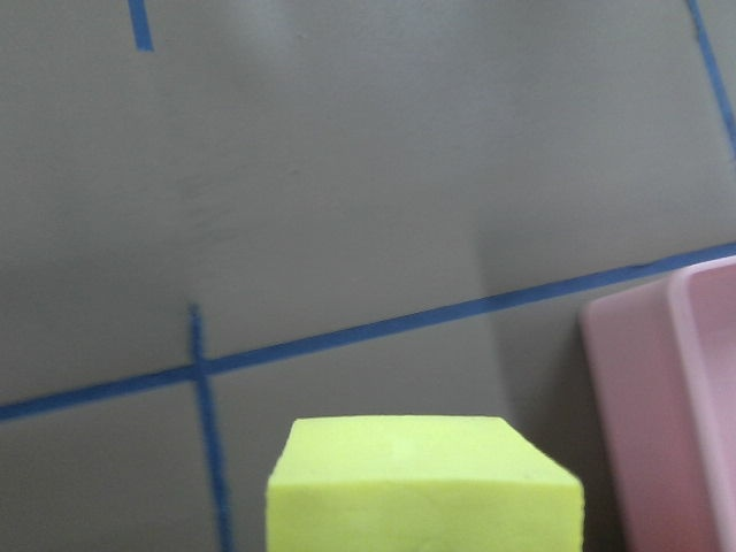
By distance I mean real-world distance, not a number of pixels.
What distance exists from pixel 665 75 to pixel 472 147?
0.164 m

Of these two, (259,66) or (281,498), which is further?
(259,66)

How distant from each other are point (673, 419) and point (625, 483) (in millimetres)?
83

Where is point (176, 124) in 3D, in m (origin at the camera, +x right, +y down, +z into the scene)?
(-0.120, -0.097, 0.334)

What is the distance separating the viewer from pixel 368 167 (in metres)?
0.349

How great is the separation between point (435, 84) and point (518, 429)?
23.5 centimetres

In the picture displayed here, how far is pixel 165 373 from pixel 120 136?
148 millimetres

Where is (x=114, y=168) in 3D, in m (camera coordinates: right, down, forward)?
(-0.155, -0.067, 0.325)

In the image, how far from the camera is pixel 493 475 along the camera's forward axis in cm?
10.8

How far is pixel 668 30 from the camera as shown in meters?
0.399

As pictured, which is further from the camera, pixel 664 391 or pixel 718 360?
pixel 718 360

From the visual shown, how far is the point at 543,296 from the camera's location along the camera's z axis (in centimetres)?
35.5

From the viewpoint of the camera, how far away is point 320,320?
331mm

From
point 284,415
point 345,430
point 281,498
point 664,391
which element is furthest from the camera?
point 284,415

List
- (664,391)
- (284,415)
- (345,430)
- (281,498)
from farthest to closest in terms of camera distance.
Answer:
(284,415), (664,391), (345,430), (281,498)

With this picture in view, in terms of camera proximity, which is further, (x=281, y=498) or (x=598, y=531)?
(x=598, y=531)

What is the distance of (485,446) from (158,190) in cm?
27.1

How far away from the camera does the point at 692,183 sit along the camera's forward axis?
0.383 metres

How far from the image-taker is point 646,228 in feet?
1.224

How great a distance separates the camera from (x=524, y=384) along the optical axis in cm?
34.5

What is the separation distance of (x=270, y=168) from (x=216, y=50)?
0.086 metres

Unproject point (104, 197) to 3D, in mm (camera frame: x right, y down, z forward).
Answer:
(-159, -49, 322)

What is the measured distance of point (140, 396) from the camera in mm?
310
